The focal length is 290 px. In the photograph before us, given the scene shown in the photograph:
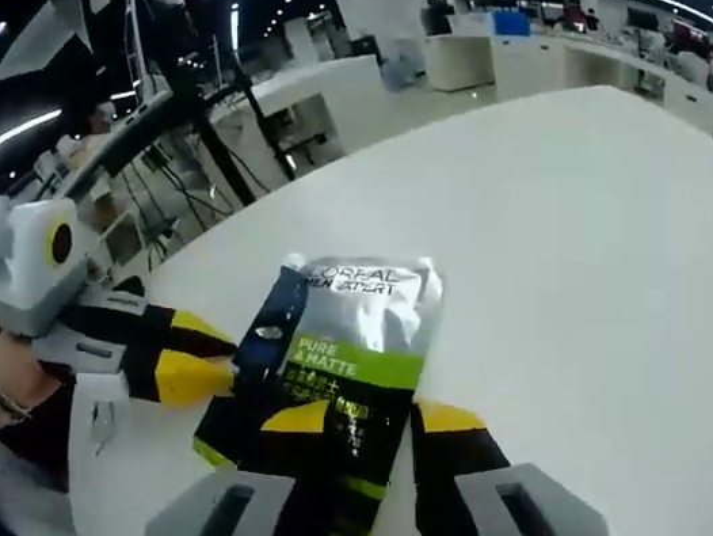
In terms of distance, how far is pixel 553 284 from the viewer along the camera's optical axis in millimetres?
151

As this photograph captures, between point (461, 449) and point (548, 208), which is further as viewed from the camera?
point (548, 208)

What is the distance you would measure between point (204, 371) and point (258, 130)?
5.258ft

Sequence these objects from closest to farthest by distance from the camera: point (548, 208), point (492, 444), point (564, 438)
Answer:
point (492, 444)
point (564, 438)
point (548, 208)

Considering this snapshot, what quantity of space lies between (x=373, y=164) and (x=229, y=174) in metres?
0.444

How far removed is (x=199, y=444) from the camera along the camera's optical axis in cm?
12.7

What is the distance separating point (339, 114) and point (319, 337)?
1.726m

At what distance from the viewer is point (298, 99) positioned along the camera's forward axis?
4.690ft

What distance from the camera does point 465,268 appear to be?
180 millimetres

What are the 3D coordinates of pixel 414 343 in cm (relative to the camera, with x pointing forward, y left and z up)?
(14.4, -3.0, -4.0)

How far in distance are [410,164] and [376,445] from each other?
25.5 cm

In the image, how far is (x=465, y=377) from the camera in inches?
5.25

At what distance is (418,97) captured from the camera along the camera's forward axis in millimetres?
2793

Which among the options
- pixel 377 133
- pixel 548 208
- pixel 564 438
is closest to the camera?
pixel 564 438

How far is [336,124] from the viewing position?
5.283ft

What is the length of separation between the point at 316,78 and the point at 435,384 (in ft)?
5.665

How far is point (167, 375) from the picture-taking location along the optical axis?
12.2cm

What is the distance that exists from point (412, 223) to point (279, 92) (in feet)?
5.111

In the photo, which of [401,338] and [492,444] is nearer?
[492,444]

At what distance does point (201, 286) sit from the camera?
24.1 cm

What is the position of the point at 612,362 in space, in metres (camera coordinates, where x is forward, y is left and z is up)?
(0.105, -0.141, -0.051)

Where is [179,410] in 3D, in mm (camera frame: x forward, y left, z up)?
(157, 127, -98)

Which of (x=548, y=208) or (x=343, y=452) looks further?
(x=548, y=208)
